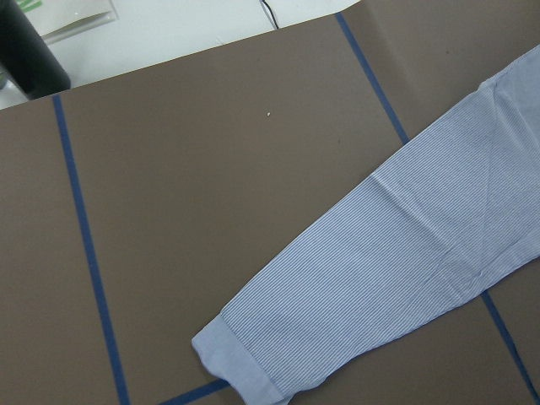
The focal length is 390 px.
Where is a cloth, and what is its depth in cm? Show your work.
Pixel: (441, 223)
Edge pixels: (357, 187), (453, 307)
Apparent size = √((453 - 357)² + (307 - 187)²) = 154 px
Actual size ≈ 17.3 cm
Depth = focal length × actual size / apparent size = 390 × 17.3 / 154 = 43.8 cm
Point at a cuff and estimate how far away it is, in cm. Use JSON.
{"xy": [225, 358], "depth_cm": 40.6}
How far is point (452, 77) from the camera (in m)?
0.535
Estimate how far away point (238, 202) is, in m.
0.468
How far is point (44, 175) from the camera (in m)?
0.471
